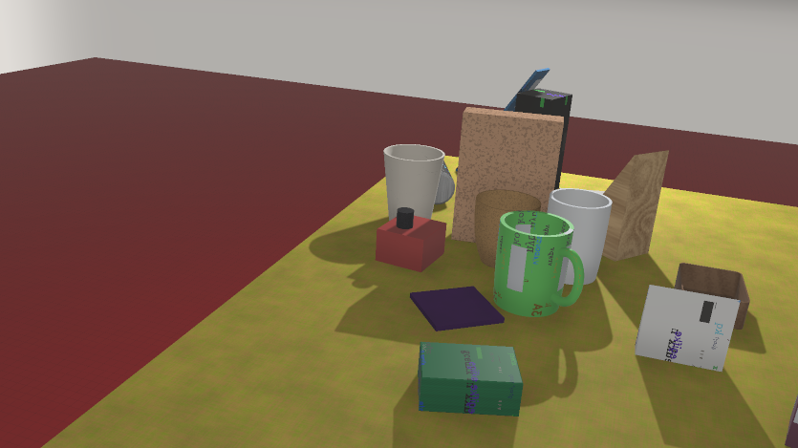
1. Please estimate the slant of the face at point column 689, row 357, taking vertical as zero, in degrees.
0
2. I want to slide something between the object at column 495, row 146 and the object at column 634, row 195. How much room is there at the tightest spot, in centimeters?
4
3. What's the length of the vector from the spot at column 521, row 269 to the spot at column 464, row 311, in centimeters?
7
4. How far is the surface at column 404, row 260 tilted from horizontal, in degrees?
90
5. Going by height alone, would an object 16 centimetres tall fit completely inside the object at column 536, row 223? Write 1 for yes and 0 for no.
0
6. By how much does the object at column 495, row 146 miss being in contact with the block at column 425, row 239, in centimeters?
5
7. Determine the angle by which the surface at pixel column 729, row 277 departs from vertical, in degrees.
0
